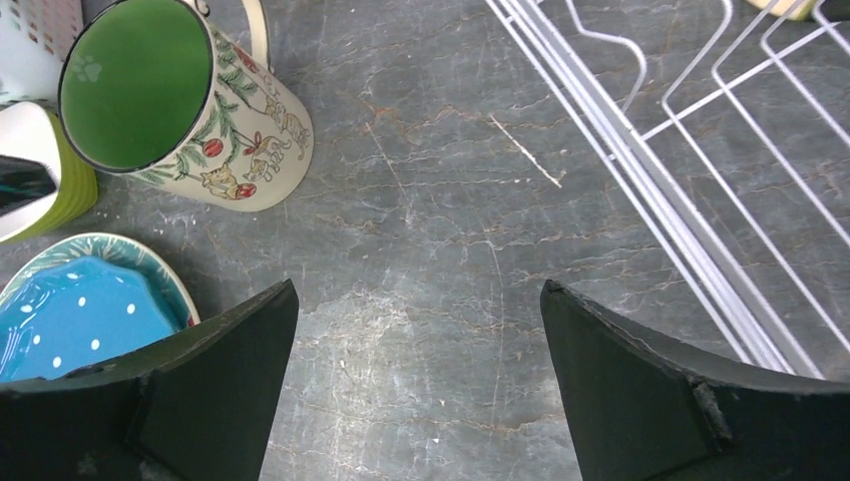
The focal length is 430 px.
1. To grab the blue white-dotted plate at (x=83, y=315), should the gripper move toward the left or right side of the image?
left
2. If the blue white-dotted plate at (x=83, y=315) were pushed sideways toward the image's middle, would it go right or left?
right
